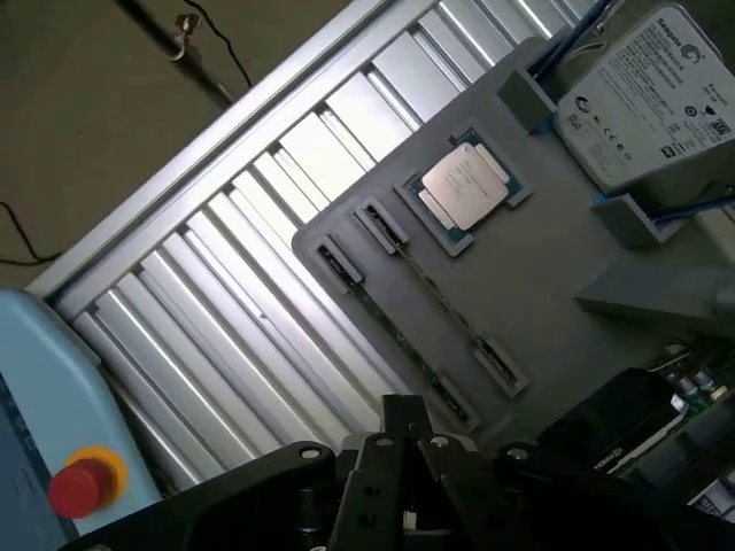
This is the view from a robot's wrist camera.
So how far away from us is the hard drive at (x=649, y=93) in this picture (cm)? 19.7cm
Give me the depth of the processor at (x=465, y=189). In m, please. 0.270m
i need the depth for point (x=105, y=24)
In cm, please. 118.7cm
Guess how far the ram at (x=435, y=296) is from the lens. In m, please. 0.286m
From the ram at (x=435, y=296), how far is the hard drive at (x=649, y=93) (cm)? 15.2cm
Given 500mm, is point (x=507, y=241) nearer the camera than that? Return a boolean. true
